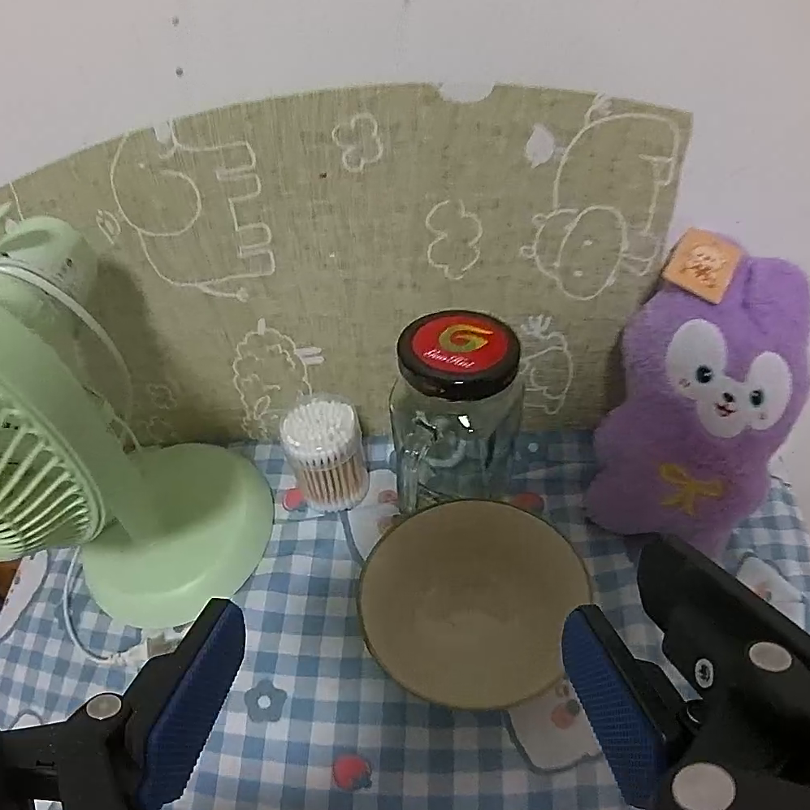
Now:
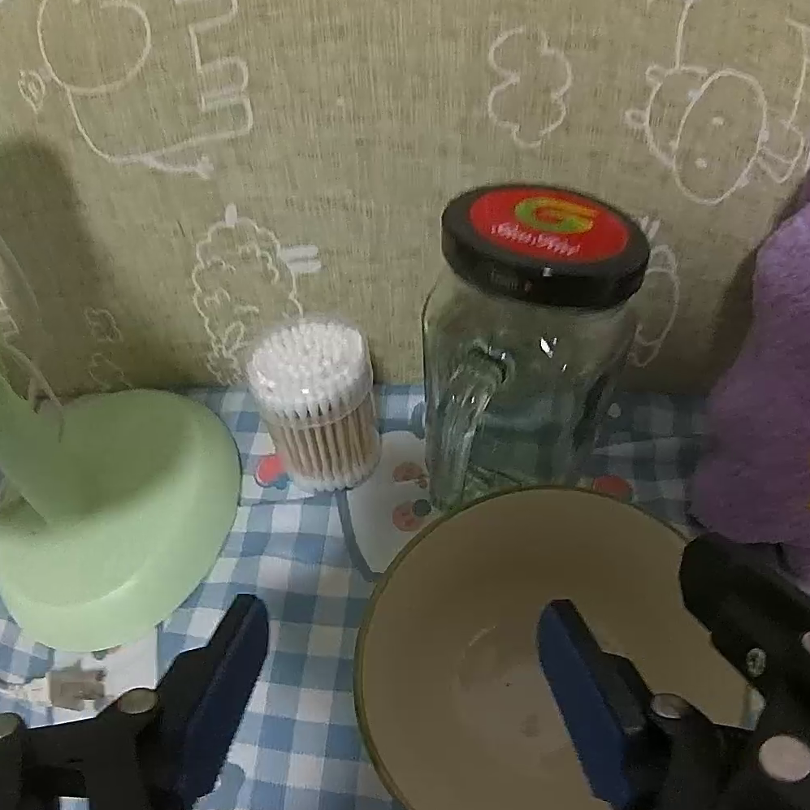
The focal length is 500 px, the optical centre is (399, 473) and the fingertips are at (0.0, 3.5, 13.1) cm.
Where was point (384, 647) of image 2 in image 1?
[373, 604]
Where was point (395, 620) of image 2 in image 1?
[376, 588]
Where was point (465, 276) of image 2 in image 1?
[410, 382]
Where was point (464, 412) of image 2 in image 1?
[412, 459]
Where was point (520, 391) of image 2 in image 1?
[445, 445]
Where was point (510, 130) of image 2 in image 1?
[443, 269]
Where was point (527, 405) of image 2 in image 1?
[450, 452]
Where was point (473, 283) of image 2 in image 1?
[414, 387]
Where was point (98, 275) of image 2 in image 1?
[160, 360]
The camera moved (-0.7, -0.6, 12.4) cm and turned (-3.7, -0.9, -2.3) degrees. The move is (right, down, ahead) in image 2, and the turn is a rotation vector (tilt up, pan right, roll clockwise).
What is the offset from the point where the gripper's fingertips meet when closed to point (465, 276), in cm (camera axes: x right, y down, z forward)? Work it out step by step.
In image 1: (410, 382)
Lens distortion: too large to triangulate
Estimated depth ≈ 14.4 cm
Right of the camera ≈ 2.0 cm
Down from the camera ≈ -6.0 cm
Offset = (right, down, depth) - fingertips = (2.0, -6.0, 14.4) - (0.0, 3.5, 13.1) = (2.0, -9.5, 1.3) cm
Is that point where the fingertips would close? no
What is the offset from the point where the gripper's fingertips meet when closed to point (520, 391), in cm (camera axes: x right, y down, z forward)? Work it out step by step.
In image 1: (445, 445)
Lens distortion: small
Corrected for the turn = (445, 445) rotated by (3.7, 0.9, 2.3) degrees = (455, 414)
Parallax in x = 455 - 520 = -65 px
Pixels from centre = 455 - 399 = 56 px
Depth = (focal length * move right - pixels from centre * move ahead) / parallax = (500 * (-0.7) - 56 * 12.4) / (-65) = (-350 - 694.4) / (-65) = -1044.4 / (-65) = 16.1 cm
Right of the camera = (x - centre x) * depth / focal length = (520 - 399) * 16.1 / 500 = 3.9 cm
Down from the camera = (y - centre y) * depth / focal length = (391 - 473) * 16.1 / 500 = -2.6 cm
Offset = (right, down, depth) - fingertips = (3.9, -2.6, 16.1) - (0.0, 3.5, 13.1) = (3.9, -6.1, 3.0) cm
Is that point where the fingertips would close? no
